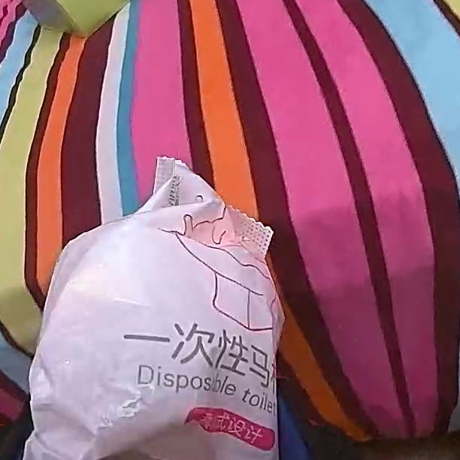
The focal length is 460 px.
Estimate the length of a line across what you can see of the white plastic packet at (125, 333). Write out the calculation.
Physical span ≈ 5.5 cm
Edges: (42, 322), (276, 353)
Span in pixels = √((276 - 42)² + (353 - 322)²) = 236 px
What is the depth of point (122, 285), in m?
0.100
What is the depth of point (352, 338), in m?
0.207
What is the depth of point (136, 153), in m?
0.215
